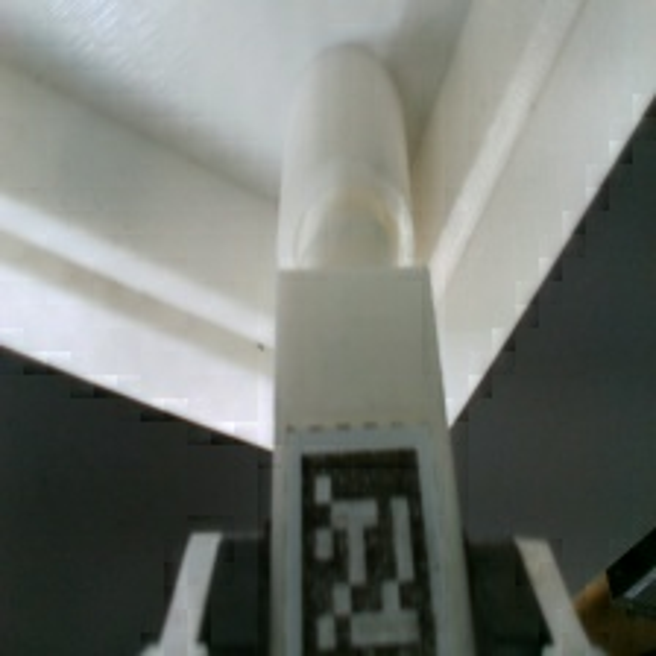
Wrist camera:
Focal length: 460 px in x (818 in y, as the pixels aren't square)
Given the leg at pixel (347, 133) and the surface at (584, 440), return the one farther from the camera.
the surface at (584, 440)
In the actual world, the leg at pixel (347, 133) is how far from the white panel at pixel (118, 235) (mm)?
approx. 56mm
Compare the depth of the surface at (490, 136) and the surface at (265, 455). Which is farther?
the surface at (265, 455)
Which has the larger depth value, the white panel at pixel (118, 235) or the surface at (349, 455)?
the white panel at pixel (118, 235)
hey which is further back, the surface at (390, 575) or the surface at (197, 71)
the surface at (197, 71)
